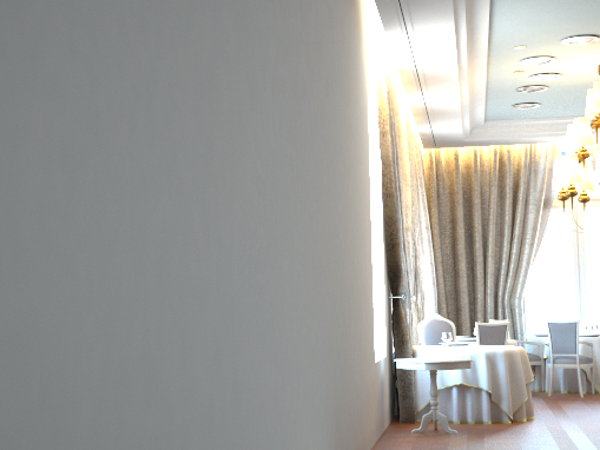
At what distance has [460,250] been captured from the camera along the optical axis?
59.6ft

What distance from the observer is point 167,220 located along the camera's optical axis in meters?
3.51

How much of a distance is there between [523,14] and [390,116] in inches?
75.2

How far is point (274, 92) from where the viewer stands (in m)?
5.55

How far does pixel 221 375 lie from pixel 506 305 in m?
14.2

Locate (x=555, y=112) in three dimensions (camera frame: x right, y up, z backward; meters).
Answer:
(3.97, 1.76, -16.71)

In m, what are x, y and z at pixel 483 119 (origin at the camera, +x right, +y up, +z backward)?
(2.90, 1.68, -16.87)

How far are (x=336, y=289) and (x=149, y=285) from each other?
4624mm

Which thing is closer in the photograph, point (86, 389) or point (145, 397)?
point (86, 389)

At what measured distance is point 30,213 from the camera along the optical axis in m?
2.39

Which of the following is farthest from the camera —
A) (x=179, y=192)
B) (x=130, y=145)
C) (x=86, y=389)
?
(x=179, y=192)

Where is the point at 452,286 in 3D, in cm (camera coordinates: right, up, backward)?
(262, -107, -1841)

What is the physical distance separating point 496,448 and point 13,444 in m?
8.24

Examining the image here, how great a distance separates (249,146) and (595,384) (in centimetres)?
1248

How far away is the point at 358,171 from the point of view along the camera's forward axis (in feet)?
31.8

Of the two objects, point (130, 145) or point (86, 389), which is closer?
point (86, 389)

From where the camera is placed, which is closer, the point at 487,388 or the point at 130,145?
the point at 130,145

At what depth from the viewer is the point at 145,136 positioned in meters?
3.29

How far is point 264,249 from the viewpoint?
516 cm

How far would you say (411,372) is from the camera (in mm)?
12292

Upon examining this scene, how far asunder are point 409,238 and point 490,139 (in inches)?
156

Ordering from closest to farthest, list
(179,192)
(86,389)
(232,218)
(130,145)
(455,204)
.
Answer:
(86,389), (130,145), (179,192), (232,218), (455,204)

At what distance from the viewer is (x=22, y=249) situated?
234cm
